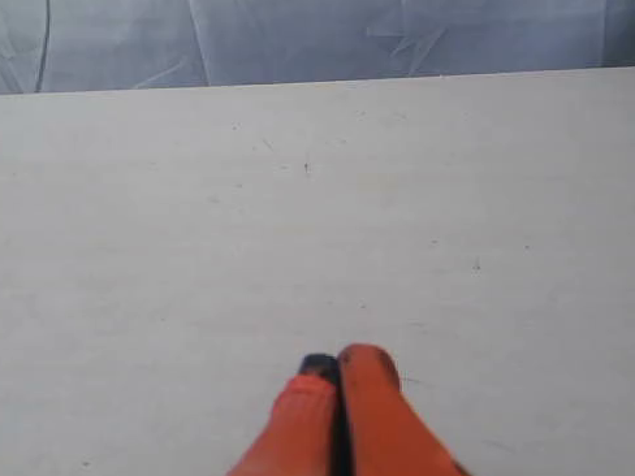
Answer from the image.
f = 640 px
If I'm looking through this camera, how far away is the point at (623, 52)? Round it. about 74 cm
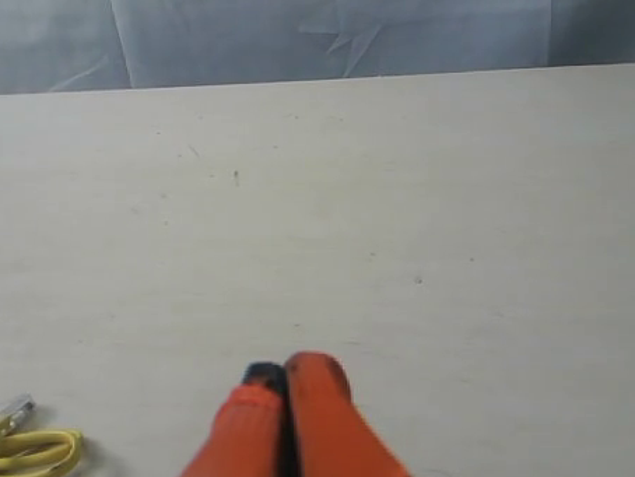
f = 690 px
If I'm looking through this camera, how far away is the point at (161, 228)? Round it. about 48 cm
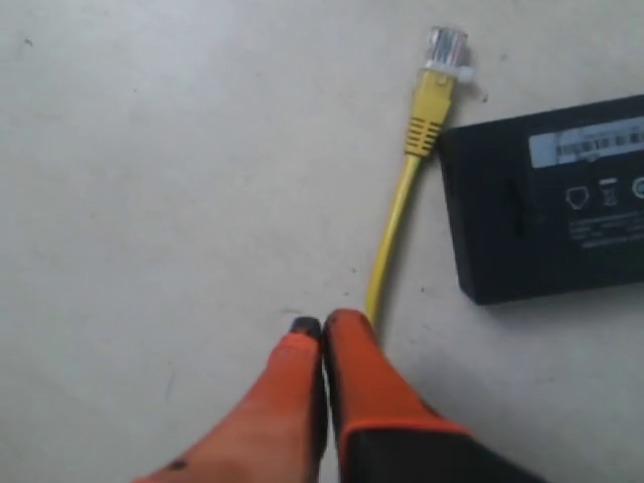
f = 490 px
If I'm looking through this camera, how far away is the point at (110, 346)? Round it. about 18 cm
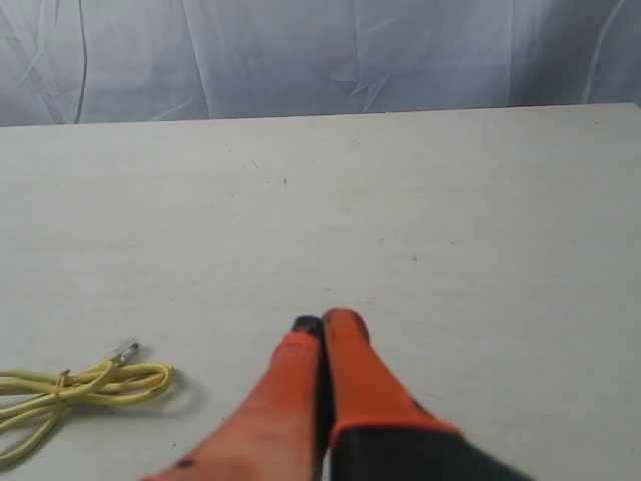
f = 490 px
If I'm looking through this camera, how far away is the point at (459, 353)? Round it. about 33 cm
